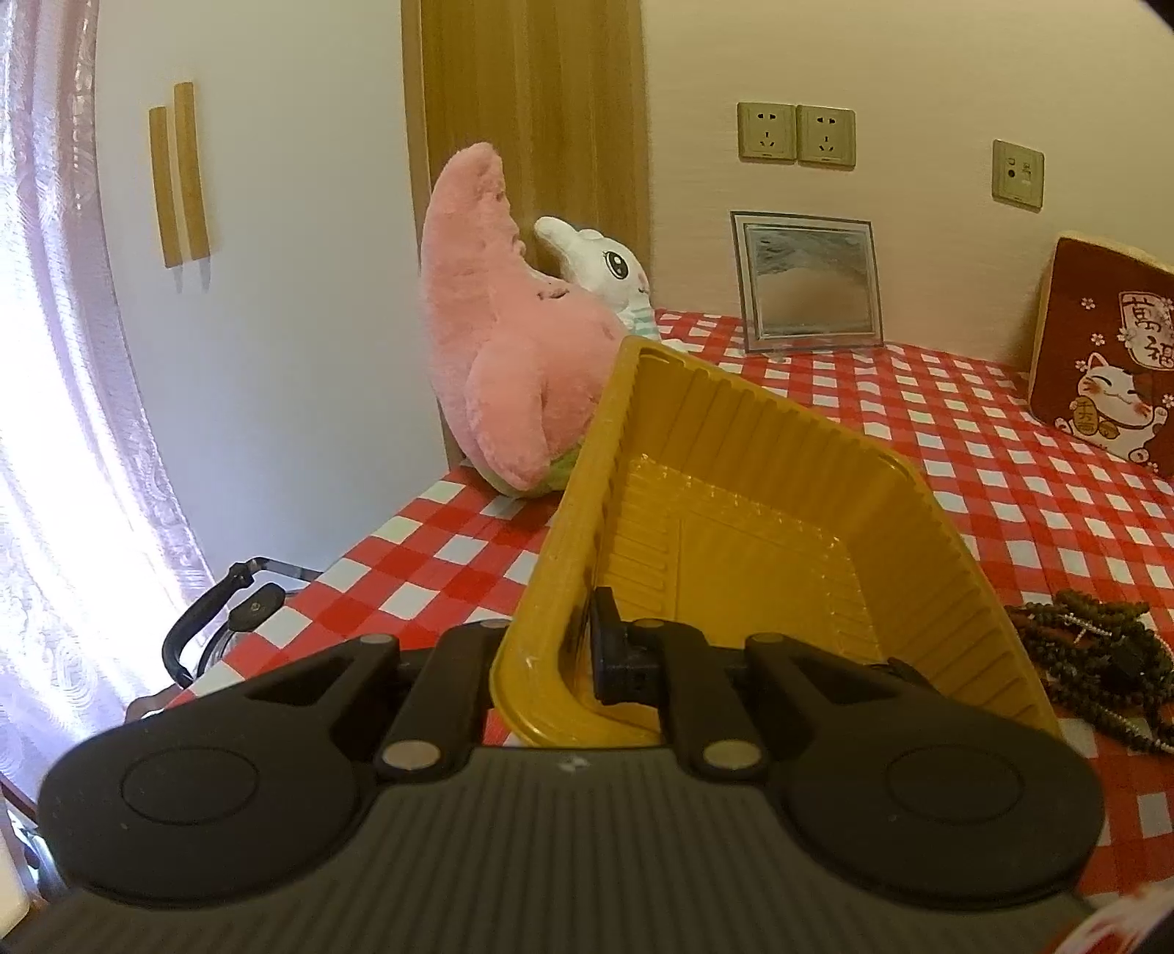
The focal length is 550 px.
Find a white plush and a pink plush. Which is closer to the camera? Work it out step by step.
White plush: at (610, 272), depth ≈ 47.8 cm
Pink plush: at (500, 331), depth ≈ 32.8 cm
Depths: 32.8 < 47.8
Closer to the camera: pink plush
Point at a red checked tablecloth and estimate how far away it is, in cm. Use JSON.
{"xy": [991, 470], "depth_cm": 39.0}
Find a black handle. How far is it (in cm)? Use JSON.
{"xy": [186, 629], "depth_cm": 38.2}
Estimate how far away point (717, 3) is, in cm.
56.2
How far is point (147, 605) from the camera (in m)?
0.897
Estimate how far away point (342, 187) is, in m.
0.383
